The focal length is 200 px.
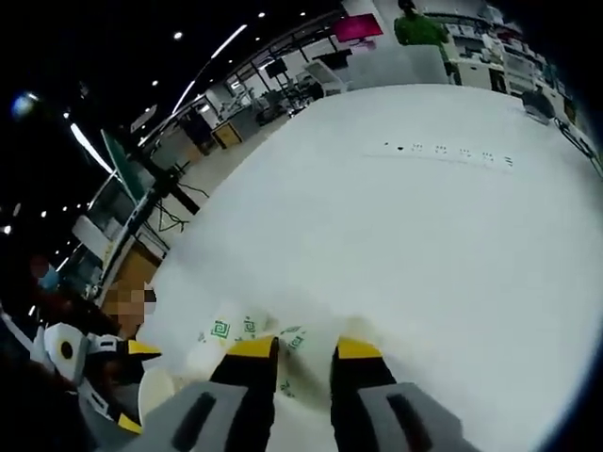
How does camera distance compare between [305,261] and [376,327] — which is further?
[305,261]

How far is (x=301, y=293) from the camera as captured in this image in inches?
8.42

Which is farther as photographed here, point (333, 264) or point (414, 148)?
point (414, 148)

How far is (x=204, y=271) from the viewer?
1.077ft

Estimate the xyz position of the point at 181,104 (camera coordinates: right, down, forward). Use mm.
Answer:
(-3605, -4095, 3989)

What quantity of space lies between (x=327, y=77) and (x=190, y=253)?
1.917m

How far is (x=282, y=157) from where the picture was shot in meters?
0.479

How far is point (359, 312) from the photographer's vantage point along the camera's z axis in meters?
0.172

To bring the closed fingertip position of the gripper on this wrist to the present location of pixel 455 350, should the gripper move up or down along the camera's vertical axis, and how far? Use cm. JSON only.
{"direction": "down", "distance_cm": 3.4}

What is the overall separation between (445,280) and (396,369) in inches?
3.62

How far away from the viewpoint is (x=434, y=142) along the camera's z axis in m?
0.263

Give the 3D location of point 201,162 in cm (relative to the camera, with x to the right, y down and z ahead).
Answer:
(-316.1, -246.7, 524.2)

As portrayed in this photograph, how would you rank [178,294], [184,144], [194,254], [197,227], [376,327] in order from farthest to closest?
[184,144] > [197,227] > [194,254] > [178,294] > [376,327]

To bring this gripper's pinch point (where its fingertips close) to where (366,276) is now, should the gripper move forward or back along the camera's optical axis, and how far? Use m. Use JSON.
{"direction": "forward", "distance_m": 0.064}

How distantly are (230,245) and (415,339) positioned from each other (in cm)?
31.3

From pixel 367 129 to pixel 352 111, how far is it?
0.189m

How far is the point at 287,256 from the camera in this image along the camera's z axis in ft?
0.844

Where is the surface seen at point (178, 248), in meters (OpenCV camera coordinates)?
(-0.332, 0.018, 0.457)

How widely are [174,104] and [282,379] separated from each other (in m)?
6.625

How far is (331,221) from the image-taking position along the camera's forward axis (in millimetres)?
260

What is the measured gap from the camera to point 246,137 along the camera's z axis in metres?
4.003

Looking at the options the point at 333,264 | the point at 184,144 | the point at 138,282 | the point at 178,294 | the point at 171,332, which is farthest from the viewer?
the point at 184,144

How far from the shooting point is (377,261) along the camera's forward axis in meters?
0.196

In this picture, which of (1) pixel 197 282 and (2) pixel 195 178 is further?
(2) pixel 195 178

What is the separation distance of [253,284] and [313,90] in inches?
167.17

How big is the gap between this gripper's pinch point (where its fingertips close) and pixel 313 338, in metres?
0.062

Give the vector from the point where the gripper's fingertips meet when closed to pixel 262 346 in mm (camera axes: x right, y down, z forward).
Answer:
(-33, 0, -34)
